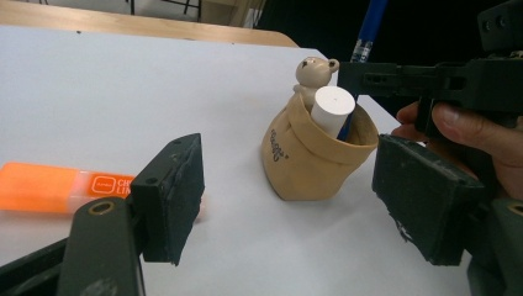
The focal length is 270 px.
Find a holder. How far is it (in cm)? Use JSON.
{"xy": [308, 160], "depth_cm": 19.6}
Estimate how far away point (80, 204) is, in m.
0.154
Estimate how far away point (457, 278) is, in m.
0.237
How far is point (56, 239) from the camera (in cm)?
14.9
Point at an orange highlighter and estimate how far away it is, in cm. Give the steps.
Location: (56, 188)
Edges: (64, 213), (67, 167)
Apparent size = √((67 - 64)² + (213 - 167)²) = 46 px
Real size ≈ 2.7 cm
Distance = focal length × real size / apparent size = 270 × 2.7 / 46 = 15.8 cm
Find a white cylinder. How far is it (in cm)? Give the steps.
Location: (333, 106)
Edges: (320, 124), (341, 89)
Apparent size = √((341 - 320)² + (124 - 89)²) = 41 px
Real size ≈ 2.8 cm
Distance = focal length × real size / apparent size = 270 × 2.8 / 41 = 18.4 cm
